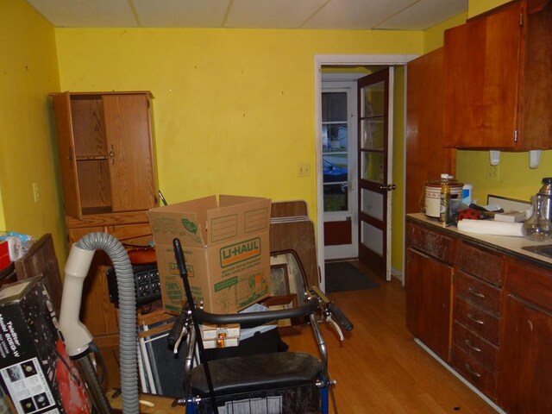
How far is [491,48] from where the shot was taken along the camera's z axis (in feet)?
7.62

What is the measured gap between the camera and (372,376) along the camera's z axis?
264 centimetres

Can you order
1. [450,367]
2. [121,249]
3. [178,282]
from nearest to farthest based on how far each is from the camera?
[121,249], [178,282], [450,367]

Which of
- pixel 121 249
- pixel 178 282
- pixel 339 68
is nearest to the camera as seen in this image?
pixel 121 249

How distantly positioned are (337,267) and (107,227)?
8.71 ft

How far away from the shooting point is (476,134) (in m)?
2.51

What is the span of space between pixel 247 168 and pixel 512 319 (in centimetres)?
223

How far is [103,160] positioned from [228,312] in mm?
1845

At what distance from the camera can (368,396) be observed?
244 cm

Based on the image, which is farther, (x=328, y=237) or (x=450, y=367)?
(x=328, y=237)

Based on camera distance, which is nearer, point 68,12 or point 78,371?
point 78,371

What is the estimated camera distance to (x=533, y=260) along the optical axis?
189 centimetres

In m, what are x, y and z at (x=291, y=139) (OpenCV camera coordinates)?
(0.13, -0.57, 3.62)

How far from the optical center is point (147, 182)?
309 centimetres

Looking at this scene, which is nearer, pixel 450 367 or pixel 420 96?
pixel 450 367

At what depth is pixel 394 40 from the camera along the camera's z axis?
368 cm

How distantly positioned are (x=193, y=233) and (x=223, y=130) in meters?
1.76

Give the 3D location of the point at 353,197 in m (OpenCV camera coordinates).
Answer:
(0.91, -0.11, 5.08)

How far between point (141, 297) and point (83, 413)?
0.74 metres

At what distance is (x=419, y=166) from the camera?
354cm

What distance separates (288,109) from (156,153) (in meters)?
1.13

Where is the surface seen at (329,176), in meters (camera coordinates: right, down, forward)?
(0.63, -0.36, 5.06)

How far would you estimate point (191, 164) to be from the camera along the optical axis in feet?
11.4
